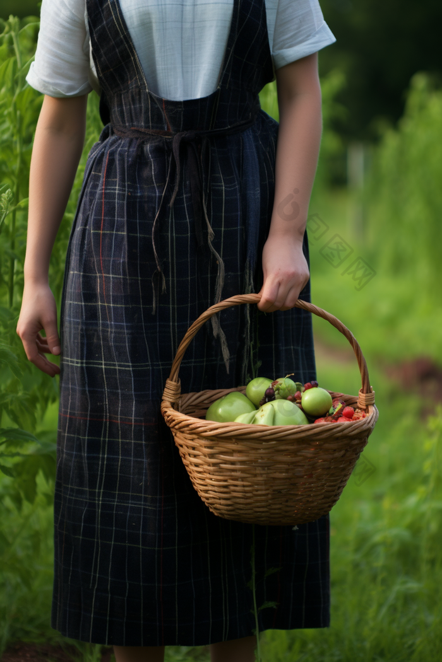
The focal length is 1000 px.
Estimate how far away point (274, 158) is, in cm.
173.3
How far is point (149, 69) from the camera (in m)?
1.643
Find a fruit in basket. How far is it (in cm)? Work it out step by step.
Position in the image: (275, 414)
Endpoints: (235, 418), (304, 413)
Apparent size = sqrt((304 - 235)**2 + (418 - 413)**2) = 69 px
Actual size ~ 10.5 cm
Depth = focal length * actual size / apparent size = 1000 * 10.5 / 69 = 152.2 cm
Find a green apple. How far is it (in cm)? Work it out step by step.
Position in the image: (229, 408)
Endpoints: (205, 415), (250, 401)
Apparent size = sqrt((250 - 205)**2 + (415 - 401)**2) = 47 px
Actual size ~ 7.3 cm
Depth = focal length * actual size / apparent size = 1000 * 7.3 / 47 = 155.3 cm
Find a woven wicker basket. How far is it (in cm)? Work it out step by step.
Position in the image: (264, 451)
Endpoints: (163, 415), (350, 471)
Apparent size = sqrt((350 - 163)**2 + (471 - 415)**2) = 195 px
Actual size ~ 29.3 cm
Depth = focal length * actual size / apparent size = 1000 * 29.3 / 195 = 150.3 cm
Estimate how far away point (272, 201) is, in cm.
171.0
